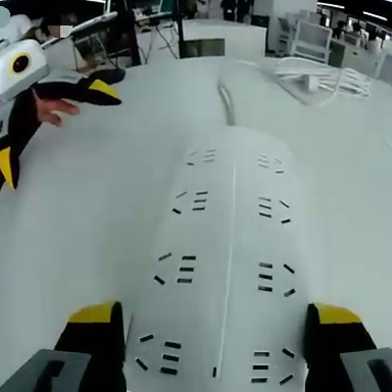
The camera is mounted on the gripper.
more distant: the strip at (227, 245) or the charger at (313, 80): the charger
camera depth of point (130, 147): 23 cm
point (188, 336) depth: 9 cm
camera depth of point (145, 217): 16 cm
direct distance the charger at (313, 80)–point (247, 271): 37 cm
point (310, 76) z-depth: 31 cm
